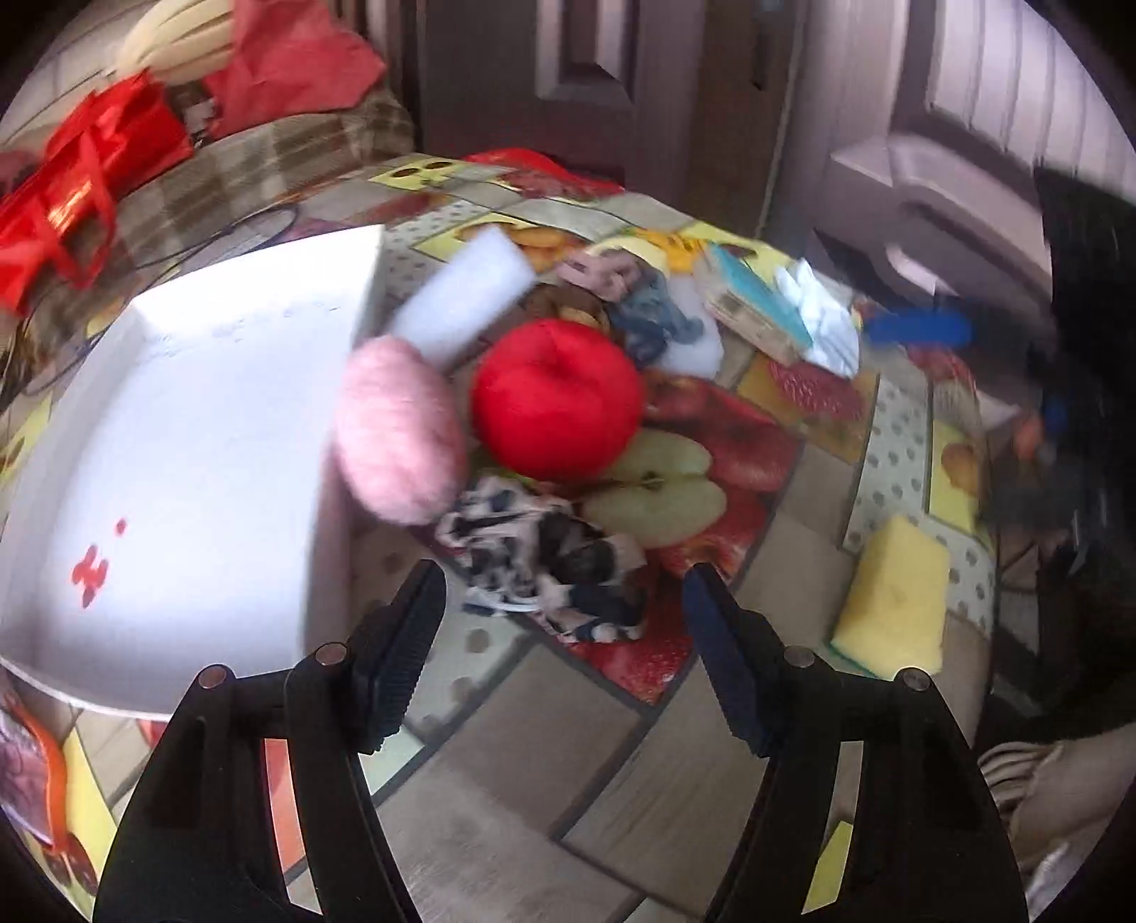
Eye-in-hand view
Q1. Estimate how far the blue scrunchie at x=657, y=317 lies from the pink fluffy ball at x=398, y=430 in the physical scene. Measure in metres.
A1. Roughly 0.134 m

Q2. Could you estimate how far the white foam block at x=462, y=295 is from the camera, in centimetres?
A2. Roughly 18.4 cm

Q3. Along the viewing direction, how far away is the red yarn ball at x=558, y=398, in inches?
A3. Roughly 5.9 in

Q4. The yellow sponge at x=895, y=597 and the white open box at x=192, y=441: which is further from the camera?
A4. The white open box

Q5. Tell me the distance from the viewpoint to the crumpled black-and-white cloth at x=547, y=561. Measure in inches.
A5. Roughly 4.9 in

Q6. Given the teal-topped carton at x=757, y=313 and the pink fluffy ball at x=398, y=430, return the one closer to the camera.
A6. The pink fluffy ball

